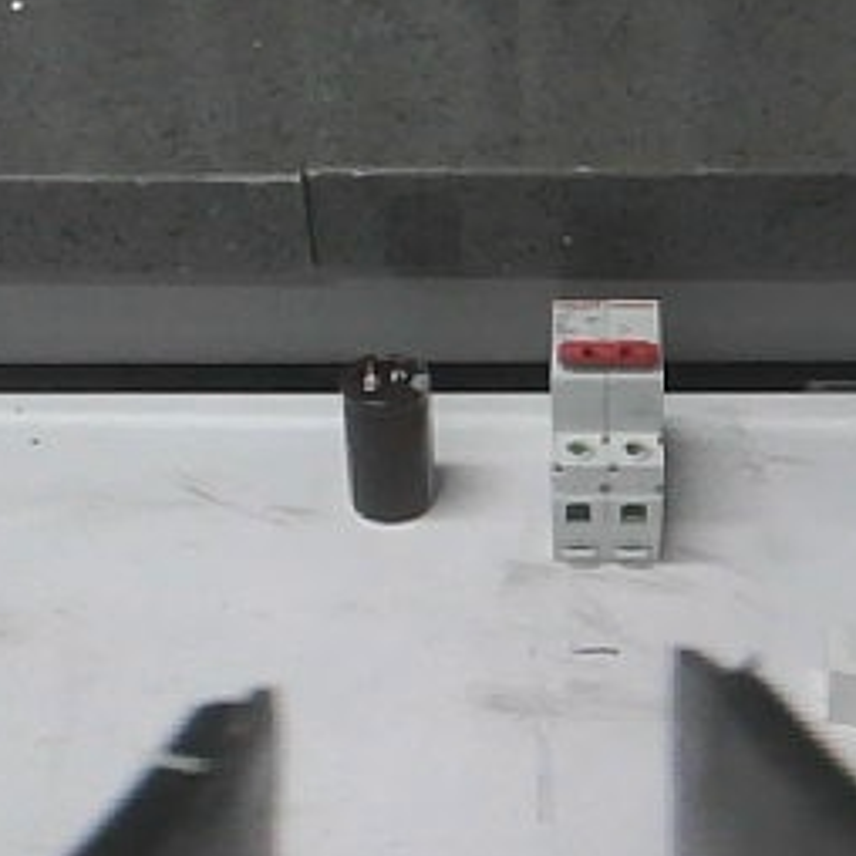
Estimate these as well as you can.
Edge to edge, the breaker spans 3.4 centimetres.
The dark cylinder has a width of 2.8 centimetres.
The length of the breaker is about 8.3 centimetres.
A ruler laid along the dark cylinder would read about 5.8 centimetres.
